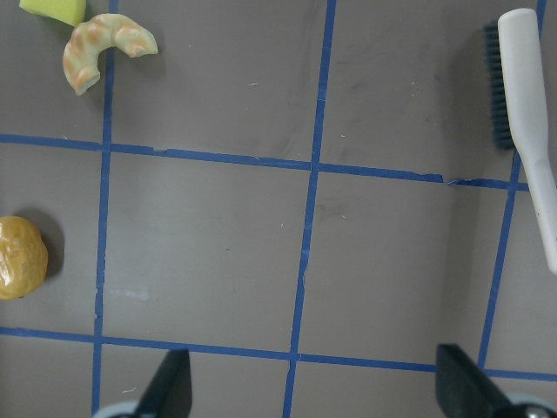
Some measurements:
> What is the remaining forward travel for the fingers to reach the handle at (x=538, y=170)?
Approximately 26.3 cm.
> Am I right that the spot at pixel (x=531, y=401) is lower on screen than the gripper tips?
Yes.
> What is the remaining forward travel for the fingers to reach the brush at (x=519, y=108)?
Approximately 27.7 cm.
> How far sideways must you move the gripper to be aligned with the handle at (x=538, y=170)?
Right by 24.9 cm.
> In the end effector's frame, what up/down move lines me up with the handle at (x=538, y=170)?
Up by 7.2 cm.
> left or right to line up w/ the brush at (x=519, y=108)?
Right.
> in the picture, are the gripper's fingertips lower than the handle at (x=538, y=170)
Yes.
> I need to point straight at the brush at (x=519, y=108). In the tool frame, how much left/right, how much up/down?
Right by 23.4 cm, up by 13.6 cm.
